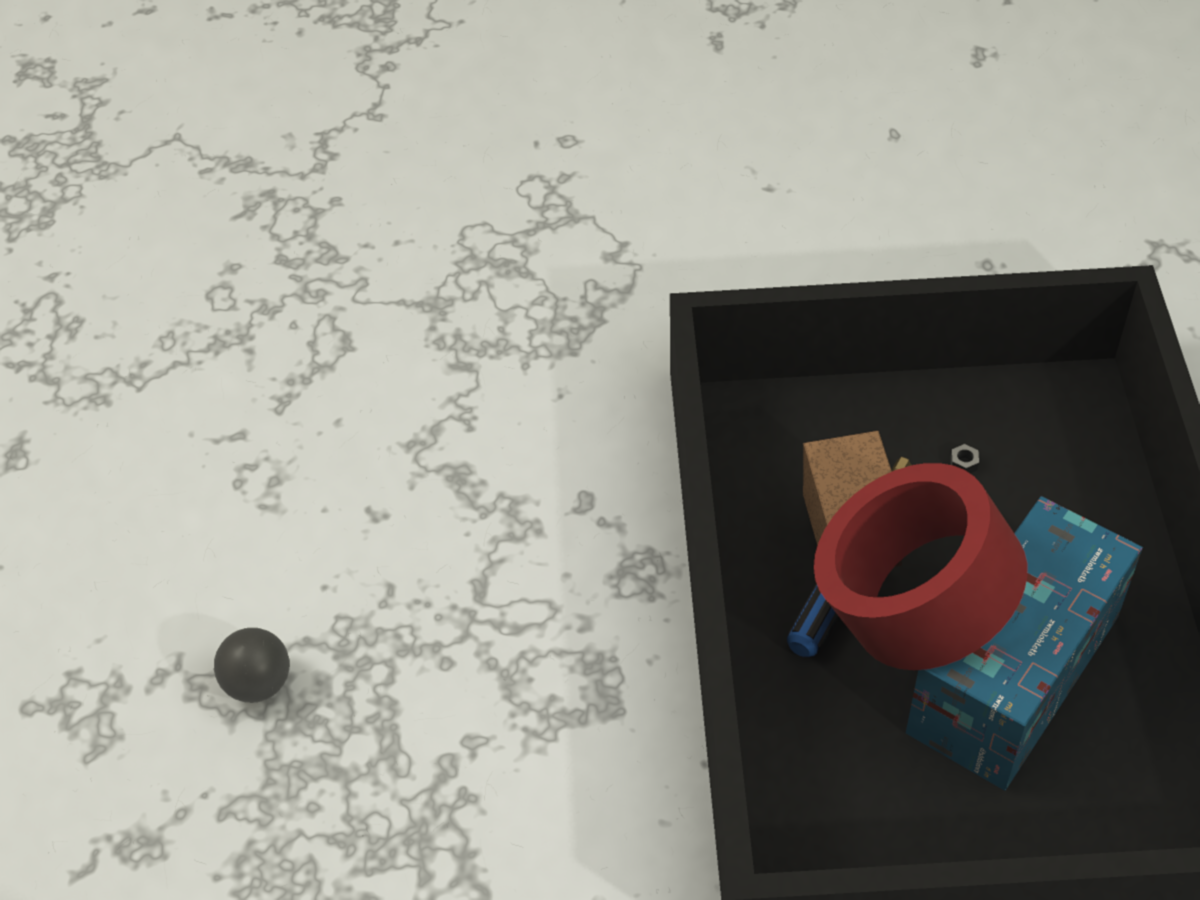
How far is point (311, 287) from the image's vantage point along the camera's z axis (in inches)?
48.11

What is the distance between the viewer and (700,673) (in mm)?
1007

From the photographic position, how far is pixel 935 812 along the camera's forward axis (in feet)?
3.149

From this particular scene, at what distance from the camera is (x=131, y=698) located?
1.024m

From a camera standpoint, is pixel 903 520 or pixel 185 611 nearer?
pixel 903 520

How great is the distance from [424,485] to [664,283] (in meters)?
0.228

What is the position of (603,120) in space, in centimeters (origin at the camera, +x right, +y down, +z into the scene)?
(0.3, -24.3, 131.8)

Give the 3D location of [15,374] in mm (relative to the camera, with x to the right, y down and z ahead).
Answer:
(-387, -50, 1182)

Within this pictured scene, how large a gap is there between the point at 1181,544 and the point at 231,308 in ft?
2.074

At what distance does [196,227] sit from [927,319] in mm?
517

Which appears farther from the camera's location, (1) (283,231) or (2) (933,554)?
(1) (283,231)

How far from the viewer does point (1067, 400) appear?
1.134 metres

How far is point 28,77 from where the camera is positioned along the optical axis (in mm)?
1371

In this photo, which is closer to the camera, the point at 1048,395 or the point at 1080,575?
the point at 1080,575

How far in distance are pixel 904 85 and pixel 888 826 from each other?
0.609 m

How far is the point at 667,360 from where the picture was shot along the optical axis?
46.07 inches

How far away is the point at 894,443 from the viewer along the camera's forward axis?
1.117 meters

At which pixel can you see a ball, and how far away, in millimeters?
(251, 665), 990 millimeters
